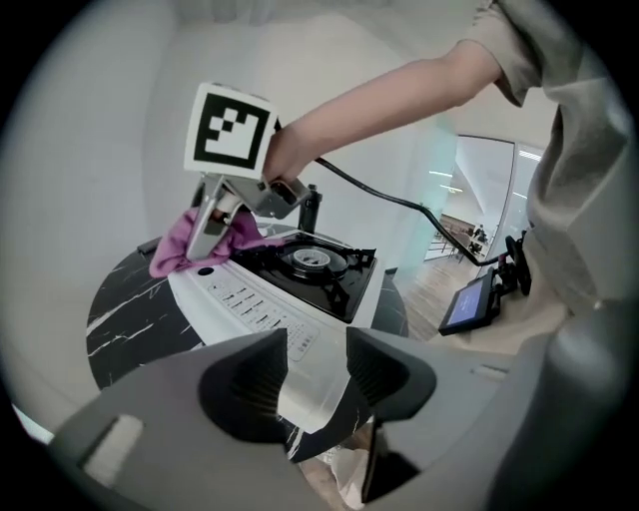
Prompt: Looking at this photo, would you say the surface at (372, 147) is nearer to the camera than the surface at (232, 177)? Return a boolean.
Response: false

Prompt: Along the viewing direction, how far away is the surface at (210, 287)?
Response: 15.4 cm

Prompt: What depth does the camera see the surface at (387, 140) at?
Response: 107.3 cm

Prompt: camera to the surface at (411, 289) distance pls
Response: 183.5 cm

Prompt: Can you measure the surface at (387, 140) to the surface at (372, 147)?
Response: 19.8 cm

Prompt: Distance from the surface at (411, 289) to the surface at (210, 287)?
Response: 221.5 cm

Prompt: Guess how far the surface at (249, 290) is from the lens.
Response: 16.6 cm

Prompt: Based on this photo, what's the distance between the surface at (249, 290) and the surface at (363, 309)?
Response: 14.1 cm

